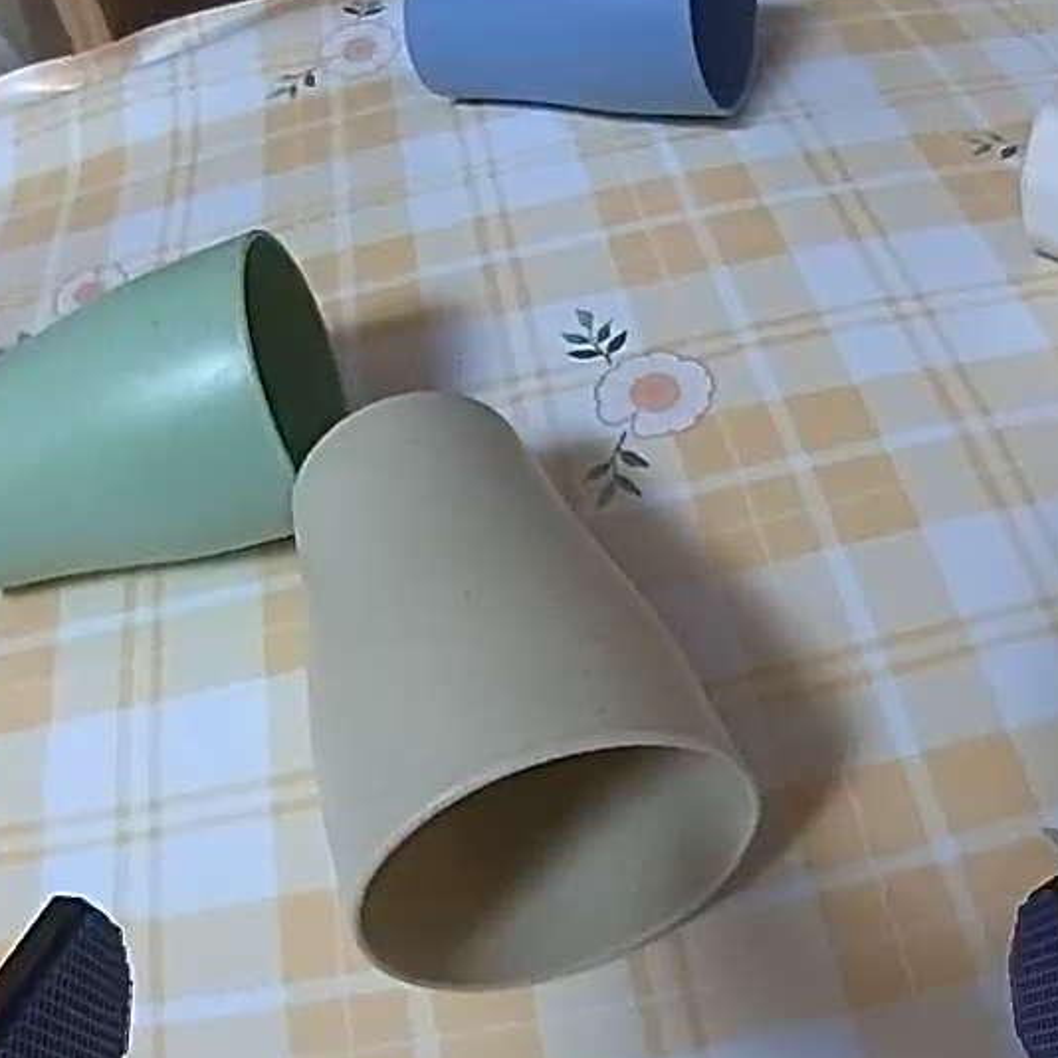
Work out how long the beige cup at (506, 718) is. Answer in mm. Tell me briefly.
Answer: I'd say 118 mm.
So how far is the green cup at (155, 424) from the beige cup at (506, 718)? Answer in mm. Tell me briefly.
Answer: I get 120 mm.
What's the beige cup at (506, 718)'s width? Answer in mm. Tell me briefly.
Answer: About 63 mm.
